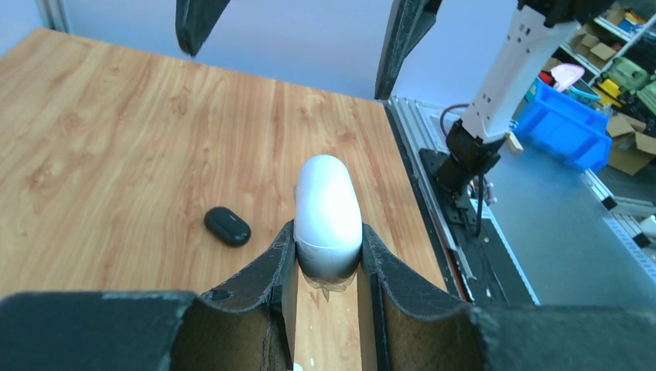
> how wide would u say the black oval case is
[m] Just the number.
0.04
> If you measured straight from the black oval case at x=226, y=226 to the lid at x=568, y=73 with a ruler, what would you get? [m] Just the number.
4.04
> What's the distance from my viewpoint to the black oval case? [m] Just the number.
0.43
